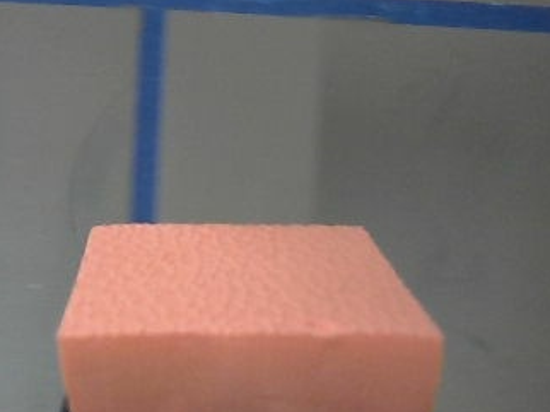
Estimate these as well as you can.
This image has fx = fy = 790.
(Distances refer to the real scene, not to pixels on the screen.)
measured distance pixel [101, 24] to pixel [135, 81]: 26 millimeters
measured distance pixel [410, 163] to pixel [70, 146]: 133 millimeters
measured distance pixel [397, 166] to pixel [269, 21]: 75 millimeters
